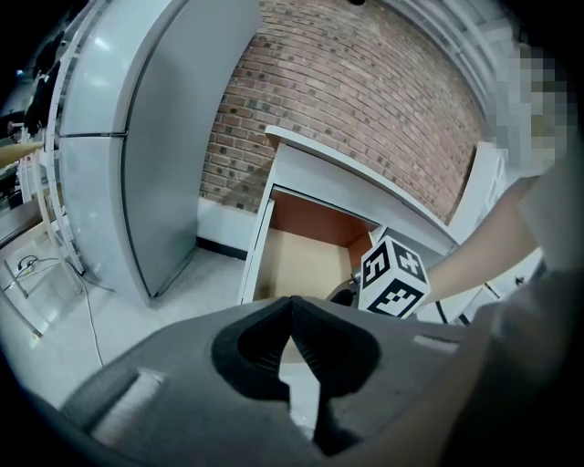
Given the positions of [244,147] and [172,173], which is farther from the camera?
[244,147]

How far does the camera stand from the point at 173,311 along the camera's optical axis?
0.513 m

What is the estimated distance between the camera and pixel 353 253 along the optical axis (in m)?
0.408

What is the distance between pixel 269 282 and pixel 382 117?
3.532ft

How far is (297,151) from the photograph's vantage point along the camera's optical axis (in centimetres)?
23.5

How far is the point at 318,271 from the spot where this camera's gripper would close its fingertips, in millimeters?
262

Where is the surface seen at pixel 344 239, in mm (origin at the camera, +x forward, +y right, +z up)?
(402, 162, -27)

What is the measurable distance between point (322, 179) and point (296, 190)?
5.8 cm

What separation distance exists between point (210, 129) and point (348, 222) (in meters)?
0.771

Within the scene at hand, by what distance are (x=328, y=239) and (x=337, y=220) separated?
8.5 cm

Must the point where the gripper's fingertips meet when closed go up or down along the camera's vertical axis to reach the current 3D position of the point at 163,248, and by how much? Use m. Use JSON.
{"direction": "down", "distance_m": 0.029}

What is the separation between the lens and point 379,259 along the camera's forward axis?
0.515 feet

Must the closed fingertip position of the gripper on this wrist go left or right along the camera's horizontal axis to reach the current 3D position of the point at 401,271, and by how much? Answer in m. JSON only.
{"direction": "right", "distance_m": 0.106}

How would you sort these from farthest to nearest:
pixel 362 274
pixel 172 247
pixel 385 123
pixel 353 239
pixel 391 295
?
1. pixel 385 123
2. pixel 172 247
3. pixel 353 239
4. pixel 362 274
5. pixel 391 295

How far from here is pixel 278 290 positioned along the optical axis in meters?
0.294

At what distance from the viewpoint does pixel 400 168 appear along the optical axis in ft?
2.515

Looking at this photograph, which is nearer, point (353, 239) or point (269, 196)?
point (269, 196)

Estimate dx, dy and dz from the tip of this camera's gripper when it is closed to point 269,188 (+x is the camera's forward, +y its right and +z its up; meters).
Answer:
(0.166, -0.052, 0.141)

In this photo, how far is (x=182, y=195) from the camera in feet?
1.807

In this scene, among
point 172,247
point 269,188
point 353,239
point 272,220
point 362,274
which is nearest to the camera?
point 362,274

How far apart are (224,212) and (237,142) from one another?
433mm

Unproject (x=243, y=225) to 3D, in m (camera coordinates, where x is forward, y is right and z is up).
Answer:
(0.879, -0.315, 0.032)

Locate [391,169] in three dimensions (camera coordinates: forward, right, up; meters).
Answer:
(0.770, 0.685, 0.419)

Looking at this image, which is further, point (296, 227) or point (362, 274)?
point (296, 227)

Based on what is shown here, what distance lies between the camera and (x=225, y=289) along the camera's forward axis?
2.427 feet

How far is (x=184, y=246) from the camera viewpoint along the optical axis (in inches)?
28.14

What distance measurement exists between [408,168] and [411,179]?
0.301 ft
